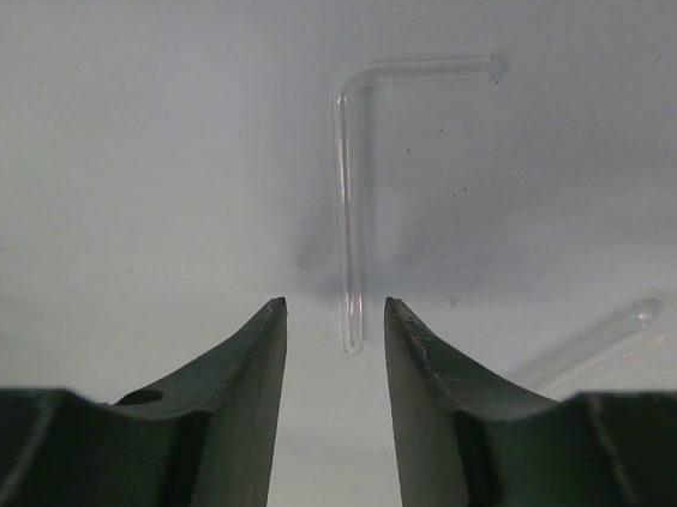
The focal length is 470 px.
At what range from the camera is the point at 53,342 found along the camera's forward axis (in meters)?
0.171

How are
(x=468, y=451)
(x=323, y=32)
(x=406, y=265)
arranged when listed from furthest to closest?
1. (x=406, y=265)
2. (x=323, y=32)
3. (x=468, y=451)

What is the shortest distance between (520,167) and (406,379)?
8.7 centimetres

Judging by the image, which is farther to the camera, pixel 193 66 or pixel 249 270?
pixel 249 270

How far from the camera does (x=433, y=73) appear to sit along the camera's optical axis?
0.141 metres

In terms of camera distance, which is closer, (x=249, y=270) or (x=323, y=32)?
(x=323, y=32)

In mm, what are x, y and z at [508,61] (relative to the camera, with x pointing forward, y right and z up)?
(140, 51, 58)

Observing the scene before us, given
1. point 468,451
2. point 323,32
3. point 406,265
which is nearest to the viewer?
point 468,451

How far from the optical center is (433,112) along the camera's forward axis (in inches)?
5.70

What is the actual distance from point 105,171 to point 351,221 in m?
0.081

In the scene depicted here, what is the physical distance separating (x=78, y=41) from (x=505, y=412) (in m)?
0.150

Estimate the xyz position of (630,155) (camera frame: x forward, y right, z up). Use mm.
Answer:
(150, 94, 32)

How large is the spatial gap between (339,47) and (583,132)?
8.1 centimetres

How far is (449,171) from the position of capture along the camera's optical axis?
151 mm

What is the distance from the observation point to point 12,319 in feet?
0.551

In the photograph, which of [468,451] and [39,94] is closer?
[468,451]

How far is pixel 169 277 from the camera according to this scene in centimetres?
16.3

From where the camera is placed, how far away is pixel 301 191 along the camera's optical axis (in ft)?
0.502

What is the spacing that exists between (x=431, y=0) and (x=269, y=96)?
0.055 metres

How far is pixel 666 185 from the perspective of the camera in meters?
0.154

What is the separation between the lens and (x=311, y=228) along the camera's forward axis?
157mm

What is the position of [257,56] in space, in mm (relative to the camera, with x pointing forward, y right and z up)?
(139, -24, 58)

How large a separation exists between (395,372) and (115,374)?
115 millimetres
